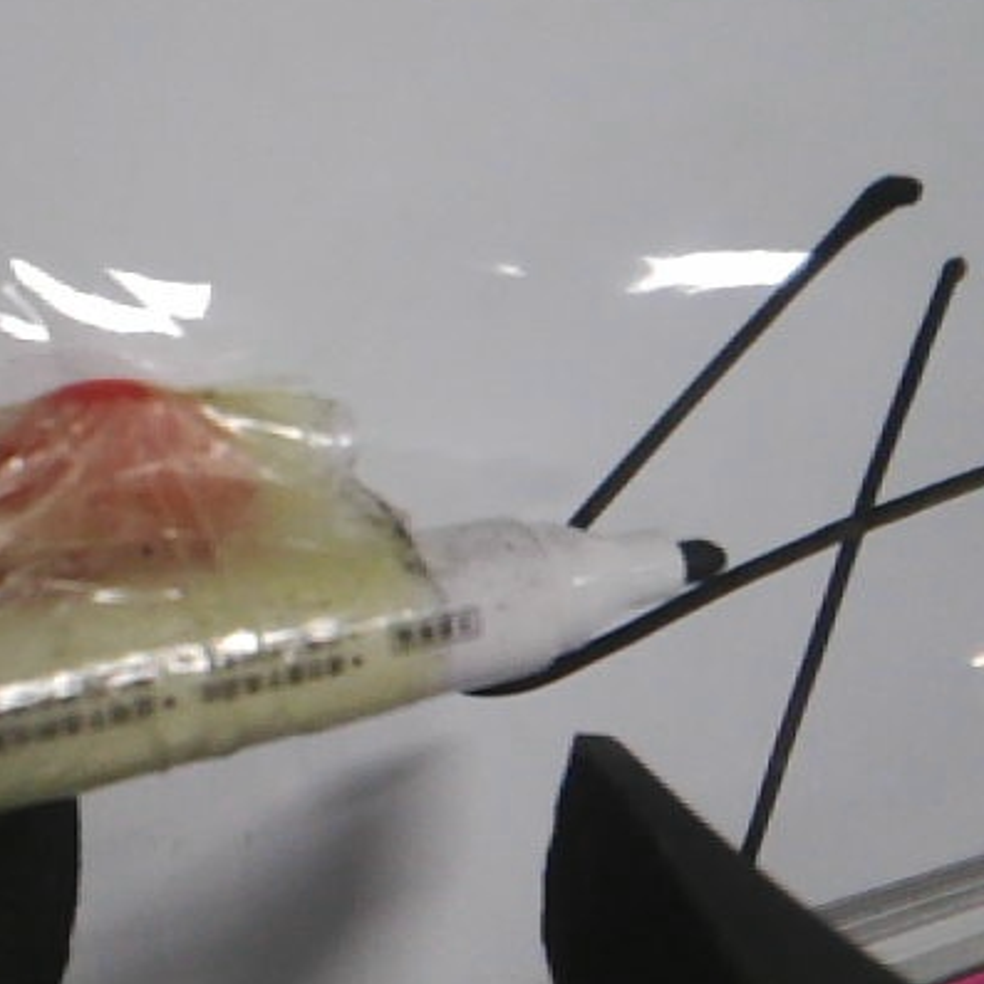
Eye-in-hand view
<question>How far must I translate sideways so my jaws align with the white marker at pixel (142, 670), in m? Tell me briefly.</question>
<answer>Approximately 0.013m left.</answer>
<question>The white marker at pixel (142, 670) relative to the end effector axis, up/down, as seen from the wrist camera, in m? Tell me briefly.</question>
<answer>Roughly 0.024m up.</answer>
